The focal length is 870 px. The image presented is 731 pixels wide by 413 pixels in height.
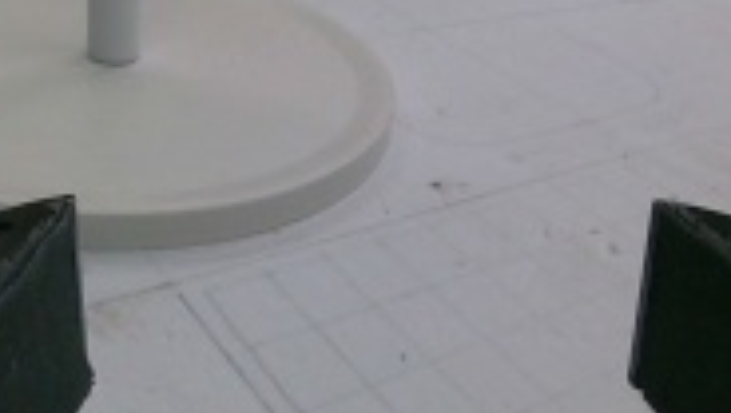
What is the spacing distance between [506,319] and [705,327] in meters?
0.147

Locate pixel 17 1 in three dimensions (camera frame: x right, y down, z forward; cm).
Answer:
(-14.5, -8.5, 34.7)

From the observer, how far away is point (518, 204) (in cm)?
29.6

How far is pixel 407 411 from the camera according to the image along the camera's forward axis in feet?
0.677

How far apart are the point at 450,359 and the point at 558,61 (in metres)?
0.227

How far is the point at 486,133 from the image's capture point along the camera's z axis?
0.339 m

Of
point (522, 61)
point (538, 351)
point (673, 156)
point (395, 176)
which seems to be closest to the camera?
point (538, 351)

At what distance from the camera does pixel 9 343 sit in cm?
7.5

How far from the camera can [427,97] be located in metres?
0.356

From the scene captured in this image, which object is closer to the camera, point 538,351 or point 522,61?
point 538,351

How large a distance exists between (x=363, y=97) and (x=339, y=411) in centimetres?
14.8

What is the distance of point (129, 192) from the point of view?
243mm

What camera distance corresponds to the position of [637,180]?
0.325 m

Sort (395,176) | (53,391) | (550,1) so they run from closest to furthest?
(53,391)
(395,176)
(550,1)

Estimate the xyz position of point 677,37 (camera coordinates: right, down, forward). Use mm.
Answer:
(161, -88, 469)

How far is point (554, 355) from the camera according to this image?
0.765 feet

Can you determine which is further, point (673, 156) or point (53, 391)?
point (673, 156)

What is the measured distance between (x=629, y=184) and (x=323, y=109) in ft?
0.371

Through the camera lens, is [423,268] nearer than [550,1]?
Yes

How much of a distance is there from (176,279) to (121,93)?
93 mm

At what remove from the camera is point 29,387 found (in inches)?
3.16

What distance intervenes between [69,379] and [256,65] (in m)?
0.249

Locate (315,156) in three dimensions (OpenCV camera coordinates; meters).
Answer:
(-0.017, -0.016, 0.280)
